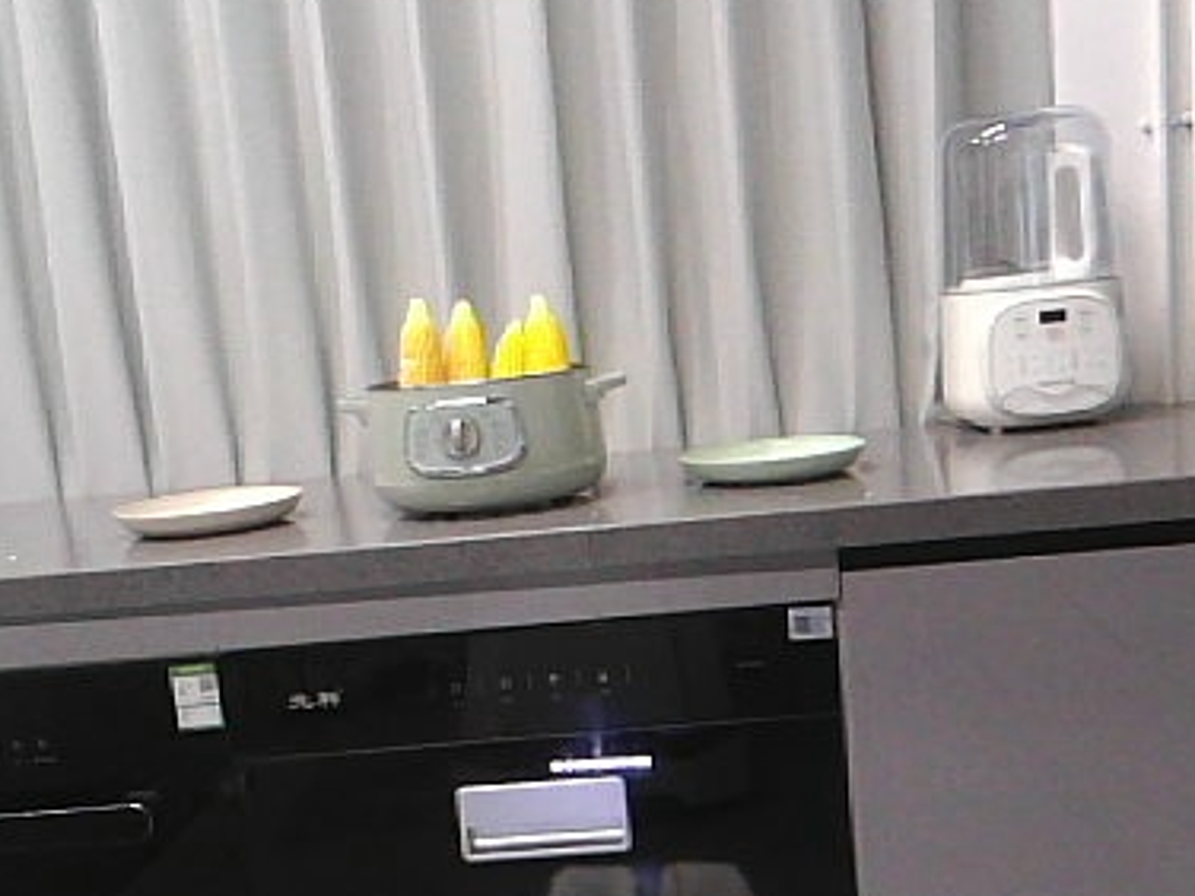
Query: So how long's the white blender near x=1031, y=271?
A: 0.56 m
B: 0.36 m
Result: B
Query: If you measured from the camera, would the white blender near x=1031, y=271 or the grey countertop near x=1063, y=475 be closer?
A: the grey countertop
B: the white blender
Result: A
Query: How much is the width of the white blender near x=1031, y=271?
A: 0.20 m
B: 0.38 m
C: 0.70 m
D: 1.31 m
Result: A
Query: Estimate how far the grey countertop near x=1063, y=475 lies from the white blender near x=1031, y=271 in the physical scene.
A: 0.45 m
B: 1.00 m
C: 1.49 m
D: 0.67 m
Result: A
